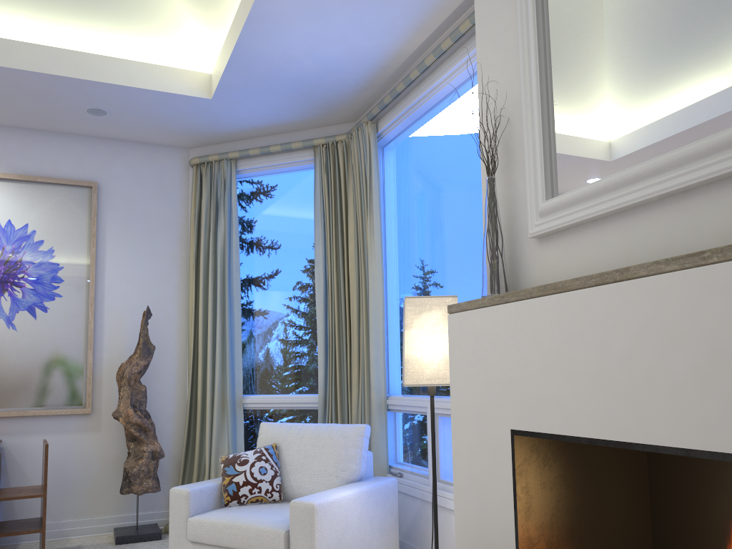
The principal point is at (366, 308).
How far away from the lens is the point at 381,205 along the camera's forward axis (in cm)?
372

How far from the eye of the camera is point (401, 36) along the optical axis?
9.71 ft

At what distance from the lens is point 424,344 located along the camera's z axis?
7.31 ft

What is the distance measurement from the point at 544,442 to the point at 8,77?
323cm

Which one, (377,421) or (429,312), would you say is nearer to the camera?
(429,312)

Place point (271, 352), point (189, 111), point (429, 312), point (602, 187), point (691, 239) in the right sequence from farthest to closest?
point (271, 352), point (189, 111), point (429, 312), point (602, 187), point (691, 239)

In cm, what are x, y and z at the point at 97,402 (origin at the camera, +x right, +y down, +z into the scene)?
(-167, 58, 393)

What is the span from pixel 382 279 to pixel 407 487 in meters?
1.11

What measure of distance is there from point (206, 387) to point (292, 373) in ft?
1.89

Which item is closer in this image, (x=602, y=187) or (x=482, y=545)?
(x=602, y=187)

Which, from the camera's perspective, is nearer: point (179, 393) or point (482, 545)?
point (482, 545)

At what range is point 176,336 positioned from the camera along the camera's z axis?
417cm

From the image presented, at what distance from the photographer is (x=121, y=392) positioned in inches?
151

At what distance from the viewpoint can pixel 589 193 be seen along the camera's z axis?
1.48m

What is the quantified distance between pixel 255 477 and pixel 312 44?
2046mm

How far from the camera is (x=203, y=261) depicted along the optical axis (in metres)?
4.11

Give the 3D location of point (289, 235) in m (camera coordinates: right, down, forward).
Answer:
(-0.50, -0.47, 4.10)

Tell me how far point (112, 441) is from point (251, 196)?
1798 mm

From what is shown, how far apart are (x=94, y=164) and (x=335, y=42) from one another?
6.44 feet

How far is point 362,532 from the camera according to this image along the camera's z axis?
2.66 meters

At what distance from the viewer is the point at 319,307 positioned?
3828mm

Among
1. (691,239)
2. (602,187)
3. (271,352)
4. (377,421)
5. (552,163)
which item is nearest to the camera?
(691,239)

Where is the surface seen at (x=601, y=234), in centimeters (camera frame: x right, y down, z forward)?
(55, -17, 149)
